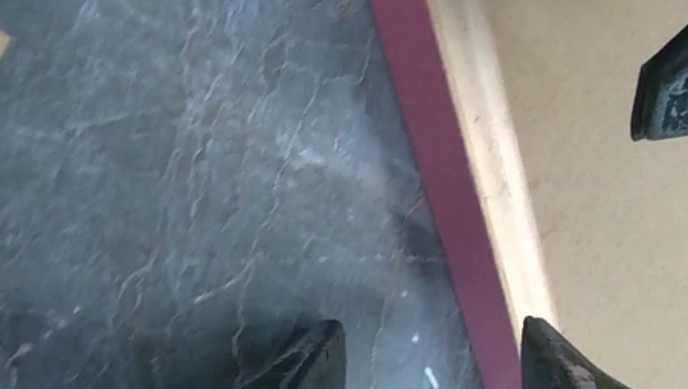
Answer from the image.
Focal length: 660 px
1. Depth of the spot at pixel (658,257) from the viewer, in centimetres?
About 20.1 centimetres from the camera.
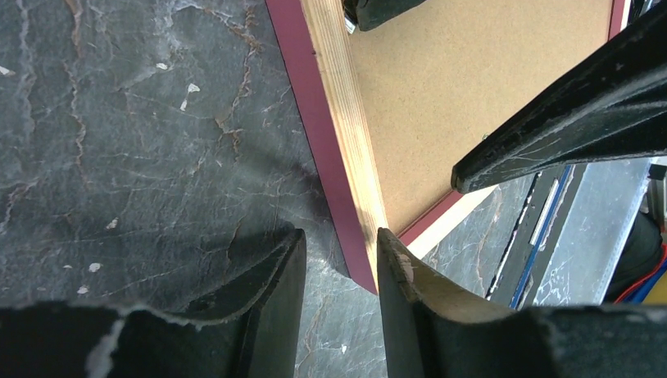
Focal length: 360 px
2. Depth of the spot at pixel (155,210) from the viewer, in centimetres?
About 11.3 centimetres from the camera.
